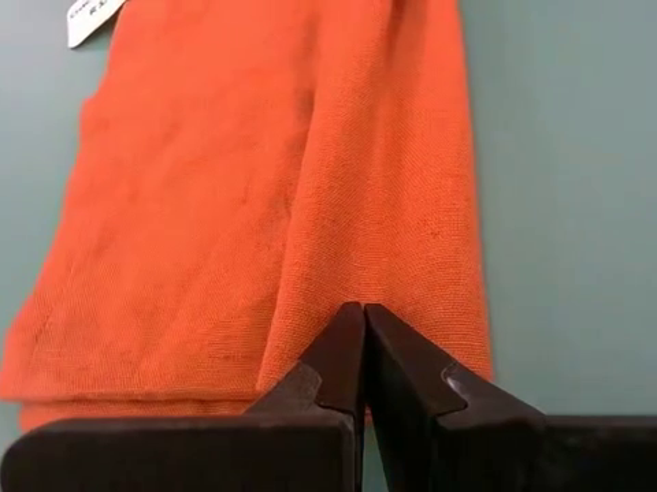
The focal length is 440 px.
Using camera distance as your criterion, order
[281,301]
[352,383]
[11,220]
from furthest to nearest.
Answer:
[11,220] → [281,301] → [352,383]

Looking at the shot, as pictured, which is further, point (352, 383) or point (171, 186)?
point (171, 186)

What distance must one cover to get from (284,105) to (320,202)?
4.4 centimetres

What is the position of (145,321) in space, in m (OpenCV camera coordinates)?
(-0.055, 0.023, 0.131)

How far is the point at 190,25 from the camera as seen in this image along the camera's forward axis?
6.79 inches

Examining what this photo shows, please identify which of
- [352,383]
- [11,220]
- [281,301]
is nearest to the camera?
[352,383]

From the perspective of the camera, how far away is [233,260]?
0.429ft

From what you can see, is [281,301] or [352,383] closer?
[352,383]

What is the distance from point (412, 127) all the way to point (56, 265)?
0.126 metres

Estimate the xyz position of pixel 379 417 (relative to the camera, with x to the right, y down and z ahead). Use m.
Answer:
(0.010, 0.034, 0.089)

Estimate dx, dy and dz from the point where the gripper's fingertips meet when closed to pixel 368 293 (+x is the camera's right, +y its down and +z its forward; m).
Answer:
(0.002, -0.007, 0.008)

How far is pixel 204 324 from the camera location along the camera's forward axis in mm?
125

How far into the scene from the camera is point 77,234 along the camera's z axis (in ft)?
0.496

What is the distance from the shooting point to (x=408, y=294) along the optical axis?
11.6 cm

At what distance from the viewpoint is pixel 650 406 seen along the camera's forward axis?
4.34 inches

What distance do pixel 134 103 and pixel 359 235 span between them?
107 millimetres

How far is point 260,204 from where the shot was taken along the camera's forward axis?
0.135 m

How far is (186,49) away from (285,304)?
0.114 meters

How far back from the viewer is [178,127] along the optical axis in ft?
0.511

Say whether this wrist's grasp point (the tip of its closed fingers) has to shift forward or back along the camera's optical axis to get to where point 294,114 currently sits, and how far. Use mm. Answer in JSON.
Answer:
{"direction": "forward", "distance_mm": 33}

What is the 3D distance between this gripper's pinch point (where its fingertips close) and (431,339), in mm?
18

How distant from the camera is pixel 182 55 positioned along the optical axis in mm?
168

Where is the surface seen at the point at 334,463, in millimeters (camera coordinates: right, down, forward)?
(0, 18, 36)

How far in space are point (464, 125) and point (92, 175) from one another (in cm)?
13.0

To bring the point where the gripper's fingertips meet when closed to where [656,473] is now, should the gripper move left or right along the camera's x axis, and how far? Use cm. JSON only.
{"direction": "right", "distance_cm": 1.9}

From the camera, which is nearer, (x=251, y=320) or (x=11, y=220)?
(x=251, y=320)

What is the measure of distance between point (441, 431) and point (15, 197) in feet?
0.644
